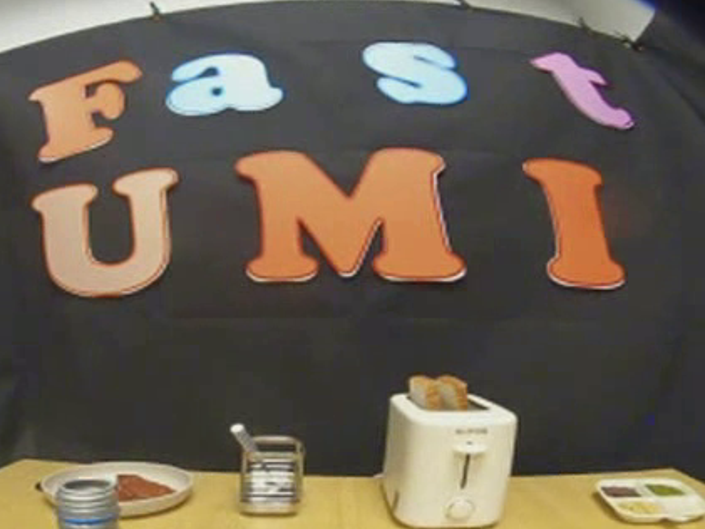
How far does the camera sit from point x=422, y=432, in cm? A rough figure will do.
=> About 57 centimetres.
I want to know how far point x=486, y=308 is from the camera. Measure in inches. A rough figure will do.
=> It's roughly 34 inches from the lens.
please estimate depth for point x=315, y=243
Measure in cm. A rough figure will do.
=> The depth is 90 centimetres.
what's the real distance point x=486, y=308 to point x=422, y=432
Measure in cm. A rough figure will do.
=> About 36 centimetres apart.
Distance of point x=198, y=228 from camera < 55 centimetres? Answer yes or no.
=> No
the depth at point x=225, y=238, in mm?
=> That's 900 millimetres.
